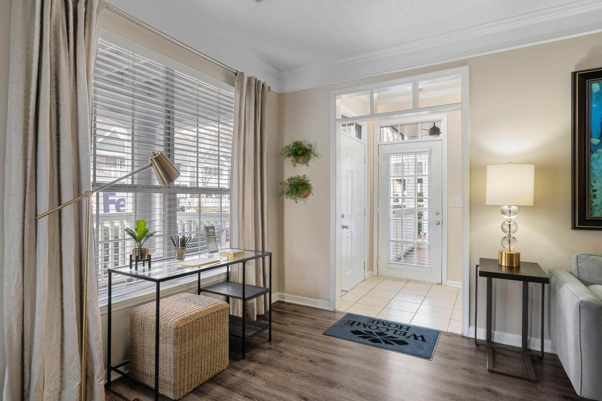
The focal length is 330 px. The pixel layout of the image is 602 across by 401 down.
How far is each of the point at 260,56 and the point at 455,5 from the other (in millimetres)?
1869

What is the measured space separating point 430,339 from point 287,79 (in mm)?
3089

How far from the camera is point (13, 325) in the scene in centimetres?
169

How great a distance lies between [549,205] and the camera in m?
2.66

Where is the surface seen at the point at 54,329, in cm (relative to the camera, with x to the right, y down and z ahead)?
(-136, 71, 185)

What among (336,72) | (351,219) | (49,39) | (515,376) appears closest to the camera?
(49,39)

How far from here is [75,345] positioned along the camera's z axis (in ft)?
6.17

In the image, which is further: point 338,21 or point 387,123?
point 387,123

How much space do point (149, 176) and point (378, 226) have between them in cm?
349

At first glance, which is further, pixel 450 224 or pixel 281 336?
pixel 450 224

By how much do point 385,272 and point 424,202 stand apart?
1209 mm

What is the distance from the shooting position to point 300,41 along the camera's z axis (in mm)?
3164

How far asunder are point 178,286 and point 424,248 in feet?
11.3

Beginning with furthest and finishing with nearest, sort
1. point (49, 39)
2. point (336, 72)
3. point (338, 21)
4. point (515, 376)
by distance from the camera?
point (336, 72), point (338, 21), point (515, 376), point (49, 39)

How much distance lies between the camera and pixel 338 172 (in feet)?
12.6

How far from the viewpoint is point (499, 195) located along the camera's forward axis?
2.55 metres

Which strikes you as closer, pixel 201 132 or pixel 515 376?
pixel 515 376

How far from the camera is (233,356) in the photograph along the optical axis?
8.53 feet

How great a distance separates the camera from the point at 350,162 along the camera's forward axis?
4.38 m

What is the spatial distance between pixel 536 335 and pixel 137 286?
316 centimetres

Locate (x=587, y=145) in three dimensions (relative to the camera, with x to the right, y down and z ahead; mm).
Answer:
(2151, -417, 2516)

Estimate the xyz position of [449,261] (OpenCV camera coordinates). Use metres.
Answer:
(2.04, 0.84, 4.61)

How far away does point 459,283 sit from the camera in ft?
14.8
